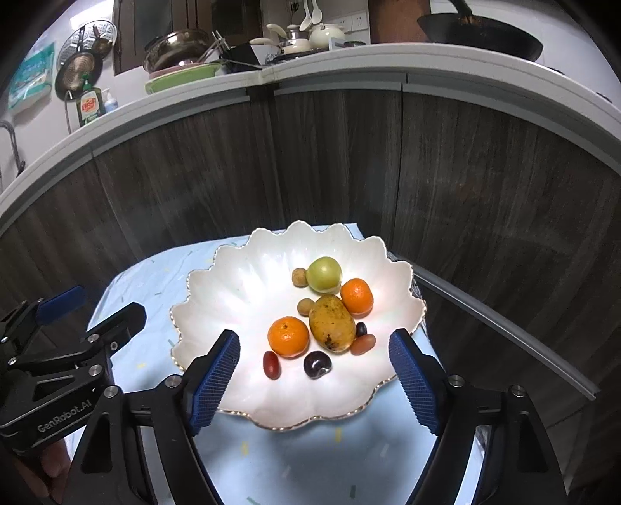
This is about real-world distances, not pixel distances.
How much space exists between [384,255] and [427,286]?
0.192 meters

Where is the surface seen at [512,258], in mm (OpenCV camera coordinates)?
(296, -12, 265)

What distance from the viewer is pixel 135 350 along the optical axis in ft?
0.886

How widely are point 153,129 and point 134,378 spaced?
0.476 meters

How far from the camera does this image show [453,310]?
1.327 ft

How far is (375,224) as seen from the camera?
46.4 cm

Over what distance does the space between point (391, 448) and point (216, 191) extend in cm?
61.8

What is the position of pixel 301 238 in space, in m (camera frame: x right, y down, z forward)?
(-0.019, -0.043, 0.357)

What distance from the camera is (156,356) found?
0.267 meters

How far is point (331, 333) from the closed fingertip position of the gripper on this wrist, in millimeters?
118

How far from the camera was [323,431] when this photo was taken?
7.77 inches

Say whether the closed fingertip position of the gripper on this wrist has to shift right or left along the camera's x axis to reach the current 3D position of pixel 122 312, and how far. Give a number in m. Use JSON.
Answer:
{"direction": "left", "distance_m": 0.111}

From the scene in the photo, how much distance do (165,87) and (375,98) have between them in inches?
27.38

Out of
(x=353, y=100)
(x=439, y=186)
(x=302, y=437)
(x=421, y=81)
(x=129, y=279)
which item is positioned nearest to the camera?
(x=302, y=437)

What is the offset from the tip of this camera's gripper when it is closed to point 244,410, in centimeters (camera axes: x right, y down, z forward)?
(-6.1, 8.7, 4.4)

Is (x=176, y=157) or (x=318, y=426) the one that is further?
(x=176, y=157)

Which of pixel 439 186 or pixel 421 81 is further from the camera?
pixel 439 186

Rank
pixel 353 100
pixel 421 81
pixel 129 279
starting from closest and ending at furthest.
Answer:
1. pixel 421 81
2. pixel 353 100
3. pixel 129 279

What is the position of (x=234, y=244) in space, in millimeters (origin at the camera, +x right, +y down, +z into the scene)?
(-153, -44, 442)

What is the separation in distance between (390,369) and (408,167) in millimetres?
303

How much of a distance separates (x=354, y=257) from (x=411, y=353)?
0.245m

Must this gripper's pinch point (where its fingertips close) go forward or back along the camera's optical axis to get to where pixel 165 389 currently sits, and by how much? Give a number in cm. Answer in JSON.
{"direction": "back", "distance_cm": 6.4}

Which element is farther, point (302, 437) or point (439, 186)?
point (439, 186)

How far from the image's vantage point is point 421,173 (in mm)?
329

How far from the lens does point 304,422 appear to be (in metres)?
0.158

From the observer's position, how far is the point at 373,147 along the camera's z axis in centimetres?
37.0

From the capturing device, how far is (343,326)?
24.5 cm
